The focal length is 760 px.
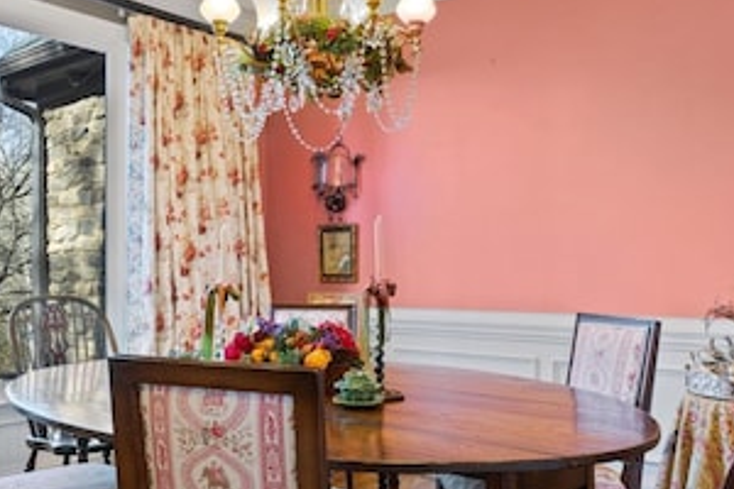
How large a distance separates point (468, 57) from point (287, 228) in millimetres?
1627

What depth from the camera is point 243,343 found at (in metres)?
2.09

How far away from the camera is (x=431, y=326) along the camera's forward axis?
4299mm

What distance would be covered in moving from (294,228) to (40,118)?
1690 mm

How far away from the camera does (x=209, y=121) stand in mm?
4476

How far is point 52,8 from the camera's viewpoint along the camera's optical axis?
3.91 meters

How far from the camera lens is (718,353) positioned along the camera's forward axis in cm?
291

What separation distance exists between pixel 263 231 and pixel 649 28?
249 centimetres

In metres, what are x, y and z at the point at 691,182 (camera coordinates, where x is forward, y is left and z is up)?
(3.48, -1.47, 0.28)

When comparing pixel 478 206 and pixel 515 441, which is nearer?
pixel 515 441

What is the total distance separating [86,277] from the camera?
4115mm

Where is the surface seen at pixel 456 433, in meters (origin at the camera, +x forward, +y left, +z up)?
(1.78, -0.21, -0.45)

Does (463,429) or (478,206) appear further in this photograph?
(478,206)

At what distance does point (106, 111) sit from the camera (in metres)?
4.21

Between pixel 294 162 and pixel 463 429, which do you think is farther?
pixel 294 162

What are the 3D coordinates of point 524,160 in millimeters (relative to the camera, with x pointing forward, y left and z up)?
(4012, -822, 432)

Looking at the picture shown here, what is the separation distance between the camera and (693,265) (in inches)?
136

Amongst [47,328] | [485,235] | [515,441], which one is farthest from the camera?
[485,235]

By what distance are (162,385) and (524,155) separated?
2929 millimetres

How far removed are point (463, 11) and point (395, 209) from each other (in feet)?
3.81

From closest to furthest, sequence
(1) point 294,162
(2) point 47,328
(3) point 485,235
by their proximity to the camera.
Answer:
(2) point 47,328, (3) point 485,235, (1) point 294,162

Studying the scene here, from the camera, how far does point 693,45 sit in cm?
350

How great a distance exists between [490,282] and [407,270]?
0.54 meters
